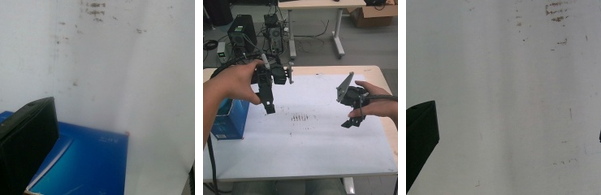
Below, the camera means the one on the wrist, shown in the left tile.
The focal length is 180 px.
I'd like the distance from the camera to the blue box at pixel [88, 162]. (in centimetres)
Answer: 26.0 centimetres
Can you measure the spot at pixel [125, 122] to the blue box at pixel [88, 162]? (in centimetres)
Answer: 10.8 centimetres
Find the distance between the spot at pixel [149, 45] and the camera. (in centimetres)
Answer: 28.2 centimetres
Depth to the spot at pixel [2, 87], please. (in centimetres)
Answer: 35.6 centimetres
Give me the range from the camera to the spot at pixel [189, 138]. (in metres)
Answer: 0.316 metres
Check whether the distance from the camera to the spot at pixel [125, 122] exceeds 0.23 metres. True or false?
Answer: True
